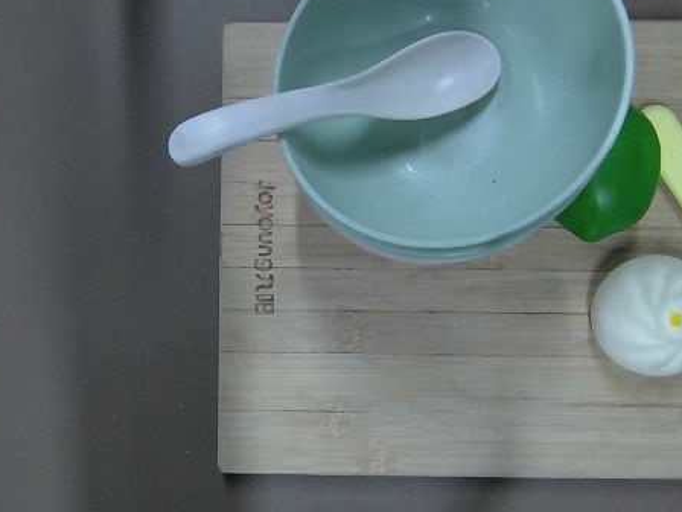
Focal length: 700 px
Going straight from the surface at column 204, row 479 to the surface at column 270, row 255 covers 12.6 cm.
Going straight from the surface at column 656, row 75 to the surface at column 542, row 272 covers 11.9 cm.
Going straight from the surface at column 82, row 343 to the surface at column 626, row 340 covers 28.0 cm.
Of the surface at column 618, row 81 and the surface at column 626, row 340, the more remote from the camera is the surface at column 626, row 340.
